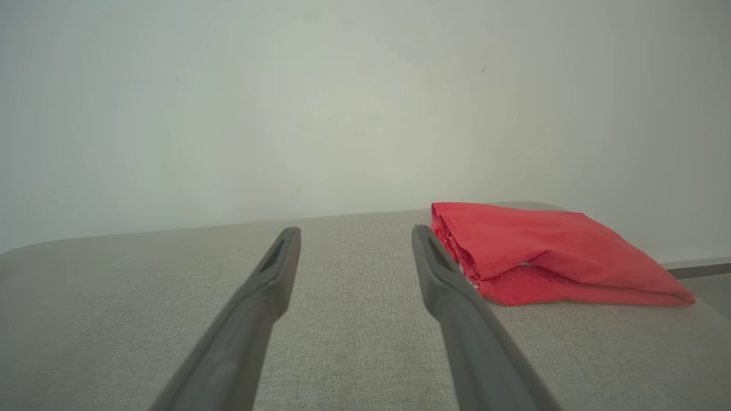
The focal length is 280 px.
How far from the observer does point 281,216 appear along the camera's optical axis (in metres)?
0.629

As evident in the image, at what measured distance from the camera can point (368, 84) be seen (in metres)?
0.512

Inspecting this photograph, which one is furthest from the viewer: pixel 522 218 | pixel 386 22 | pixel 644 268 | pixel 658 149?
pixel 658 149

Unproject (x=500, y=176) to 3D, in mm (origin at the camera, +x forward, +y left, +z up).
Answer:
(582, -277, 106)

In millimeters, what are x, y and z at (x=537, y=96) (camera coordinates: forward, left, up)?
(515, -317, 245)

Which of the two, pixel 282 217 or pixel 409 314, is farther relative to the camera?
pixel 282 217

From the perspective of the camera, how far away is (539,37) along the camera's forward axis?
47.4 cm

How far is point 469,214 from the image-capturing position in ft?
1.137

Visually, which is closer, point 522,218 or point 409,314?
point 409,314

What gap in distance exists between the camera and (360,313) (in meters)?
0.251

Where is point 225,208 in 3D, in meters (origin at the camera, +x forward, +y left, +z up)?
(0.621, 0.320, 0.043)

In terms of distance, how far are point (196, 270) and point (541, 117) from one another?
63.4 centimetres

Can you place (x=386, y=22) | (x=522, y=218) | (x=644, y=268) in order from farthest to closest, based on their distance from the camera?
(x=386, y=22) → (x=522, y=218) → (x=644, y=268)

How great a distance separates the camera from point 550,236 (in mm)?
280

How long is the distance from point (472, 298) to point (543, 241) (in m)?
0.241

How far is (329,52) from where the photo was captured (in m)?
0.490

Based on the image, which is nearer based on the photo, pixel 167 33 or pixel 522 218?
pixel 522 218

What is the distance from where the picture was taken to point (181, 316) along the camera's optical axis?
0.263 m

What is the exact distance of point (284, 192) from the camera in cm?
60.5

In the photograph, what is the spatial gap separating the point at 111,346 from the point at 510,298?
35.9cm

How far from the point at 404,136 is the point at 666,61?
502 mm

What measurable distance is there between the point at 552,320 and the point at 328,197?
46.9 cm

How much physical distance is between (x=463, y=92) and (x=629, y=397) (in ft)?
1.633
